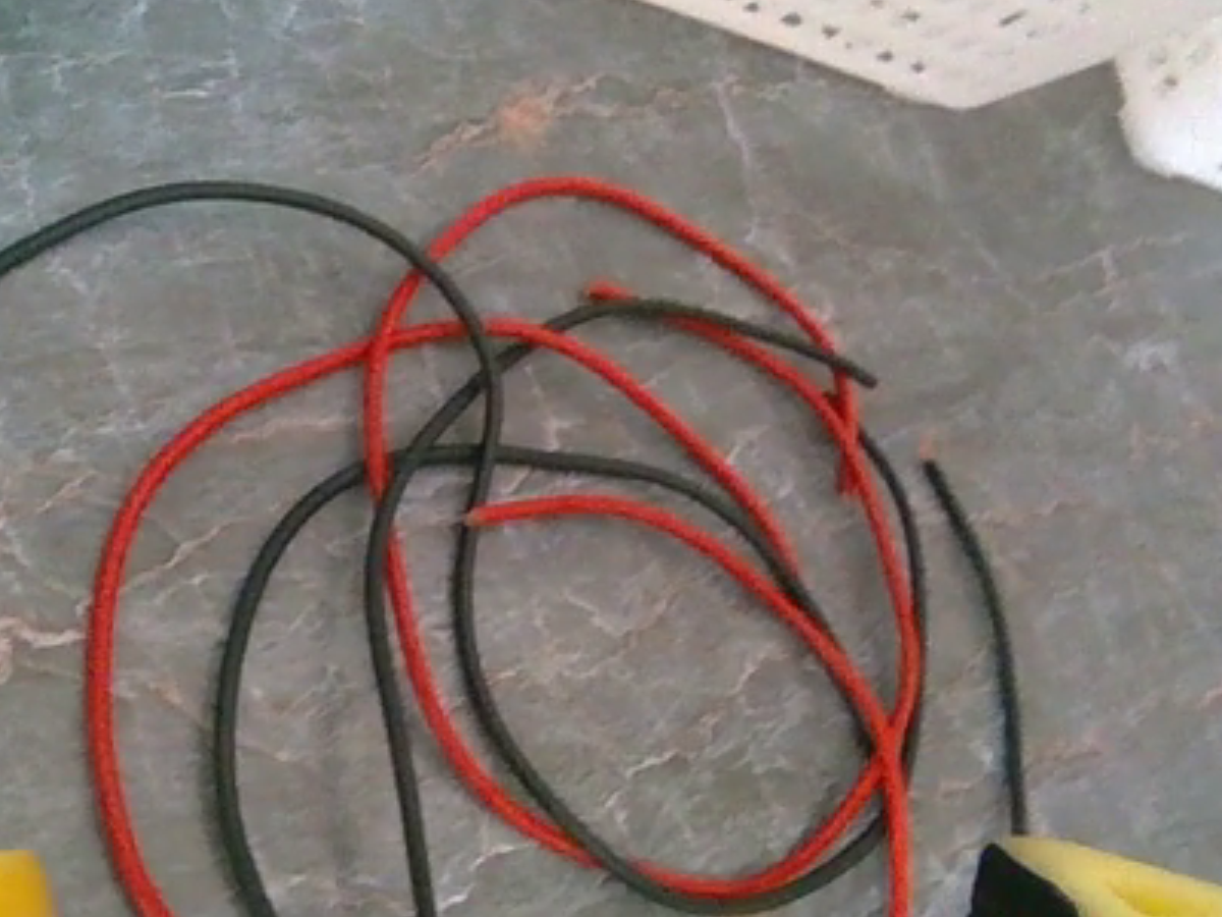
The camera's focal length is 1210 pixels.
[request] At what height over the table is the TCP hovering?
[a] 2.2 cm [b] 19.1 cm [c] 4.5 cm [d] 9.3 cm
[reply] d
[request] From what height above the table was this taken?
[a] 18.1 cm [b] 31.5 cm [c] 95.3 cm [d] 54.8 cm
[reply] a
